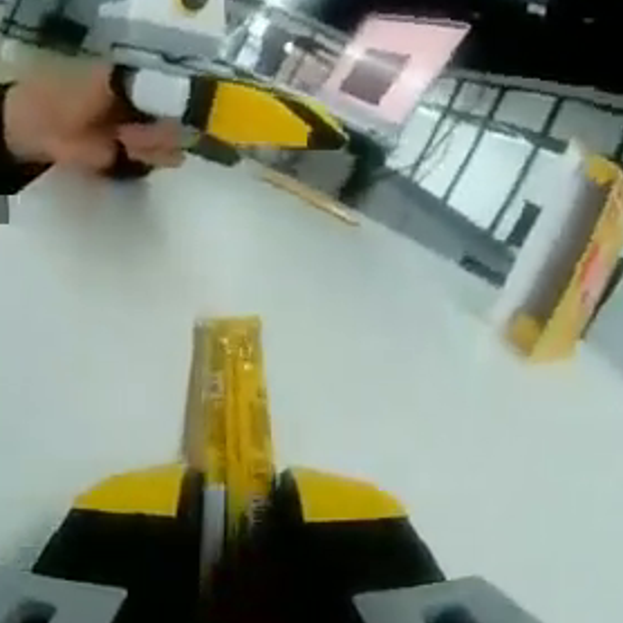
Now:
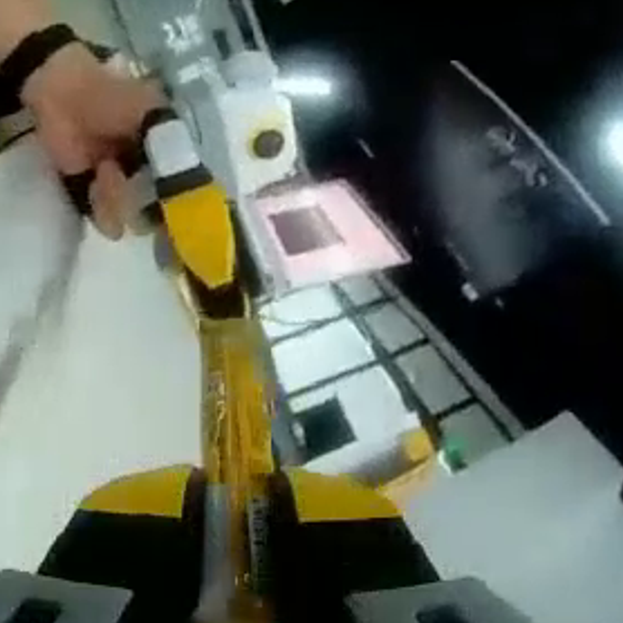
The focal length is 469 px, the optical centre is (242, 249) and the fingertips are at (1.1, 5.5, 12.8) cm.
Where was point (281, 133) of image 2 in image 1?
out of view
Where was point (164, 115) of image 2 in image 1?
[125, 72]
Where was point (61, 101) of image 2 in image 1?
[40, 129]
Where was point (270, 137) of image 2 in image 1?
out of view
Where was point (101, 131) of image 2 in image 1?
[89, 118]
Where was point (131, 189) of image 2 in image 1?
[166, 131]
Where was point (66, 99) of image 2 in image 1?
[41, 124]
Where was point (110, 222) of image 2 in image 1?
[171, 157]
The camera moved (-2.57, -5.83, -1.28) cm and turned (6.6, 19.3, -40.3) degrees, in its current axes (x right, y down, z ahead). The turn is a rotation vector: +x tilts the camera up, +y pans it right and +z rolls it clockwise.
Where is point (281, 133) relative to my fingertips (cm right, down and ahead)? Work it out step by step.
Same point in image 1: out of view, so can't triangulate
Depth ≈ 26.0 cm
Right of the camera ≈ 2.2 cm
Down from the camera ≈ -6.6 cm
From the fingertips = (right, down, depth) - fingertips = (2.2, -6.6, 26.0) - (1.1, 5.5, 12.8) = (1.1, -12.1, 13.2) cm
Between the fingers? no
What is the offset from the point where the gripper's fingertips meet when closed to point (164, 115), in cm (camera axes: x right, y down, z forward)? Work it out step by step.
Same point in image 1: (125, 72)
Lens distortion: too large to triangulate
Depth ≈ 27.0 cm
Right of the camera ≈ -4.6 cm
Down from the camera ≈ -8.0 cm
From the fingertips = (right, down, depth) - fingertips = (-4.6, -8.0, 27.0) - (1.1, 5.5, 12.8) = (-5.7, -13.5, 14.2) cm
Between the fingers? no
